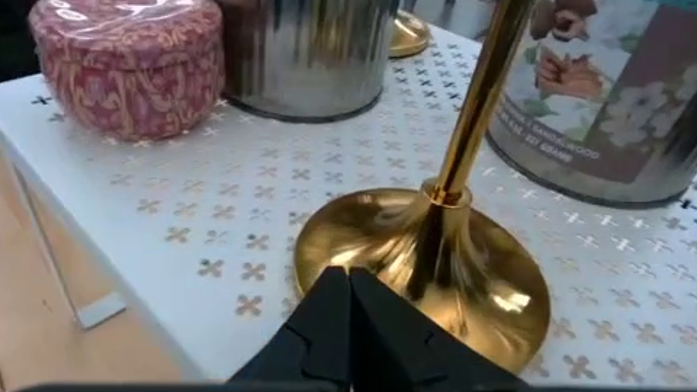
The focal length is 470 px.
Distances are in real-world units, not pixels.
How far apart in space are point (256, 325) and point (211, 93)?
3.70 inches

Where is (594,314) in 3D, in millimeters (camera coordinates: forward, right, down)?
(119, 60, 29)

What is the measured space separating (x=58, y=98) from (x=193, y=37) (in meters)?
0.05

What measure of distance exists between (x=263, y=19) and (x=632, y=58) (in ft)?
0.37

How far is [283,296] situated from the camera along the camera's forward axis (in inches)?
4.49

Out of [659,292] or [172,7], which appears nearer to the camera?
[659,292]

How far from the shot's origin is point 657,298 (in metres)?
0.13

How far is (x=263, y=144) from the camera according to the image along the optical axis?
0.16 metres

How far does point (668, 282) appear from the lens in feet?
0.43

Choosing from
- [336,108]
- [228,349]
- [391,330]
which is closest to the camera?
[391,330]

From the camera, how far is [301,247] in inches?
4.85

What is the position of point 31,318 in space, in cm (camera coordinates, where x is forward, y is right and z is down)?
(26.3, -19.0, 7.3)

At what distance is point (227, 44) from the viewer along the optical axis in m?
0.17

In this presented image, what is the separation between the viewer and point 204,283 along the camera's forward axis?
0.374 ft

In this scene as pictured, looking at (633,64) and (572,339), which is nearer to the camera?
(572,339)

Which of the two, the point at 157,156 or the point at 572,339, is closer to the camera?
the point at 572,339

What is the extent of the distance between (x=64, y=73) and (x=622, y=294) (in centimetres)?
17.0

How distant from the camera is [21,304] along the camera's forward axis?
0.27 metres

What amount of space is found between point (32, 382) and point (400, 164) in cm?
22.8

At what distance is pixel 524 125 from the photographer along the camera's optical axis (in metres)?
0.17

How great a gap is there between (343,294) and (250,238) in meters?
0.05

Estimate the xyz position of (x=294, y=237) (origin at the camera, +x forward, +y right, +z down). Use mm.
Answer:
(130, -15, 11)

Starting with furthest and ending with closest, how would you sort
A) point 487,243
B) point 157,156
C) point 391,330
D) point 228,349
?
point 157,156 → point 487,243 → point 228,349 → point 391,330
